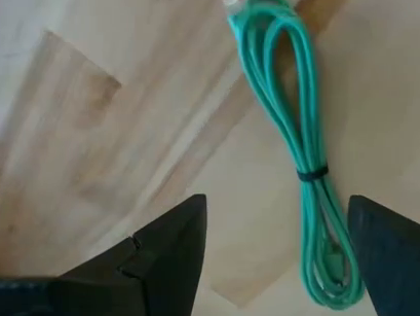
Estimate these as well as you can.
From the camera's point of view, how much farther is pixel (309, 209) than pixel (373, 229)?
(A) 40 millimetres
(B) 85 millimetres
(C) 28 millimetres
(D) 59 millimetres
B
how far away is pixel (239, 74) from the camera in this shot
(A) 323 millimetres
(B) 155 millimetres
B
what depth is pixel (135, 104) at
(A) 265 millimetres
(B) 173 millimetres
B
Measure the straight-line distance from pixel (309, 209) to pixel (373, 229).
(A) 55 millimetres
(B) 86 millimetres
B
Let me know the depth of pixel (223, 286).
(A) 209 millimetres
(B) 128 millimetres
A
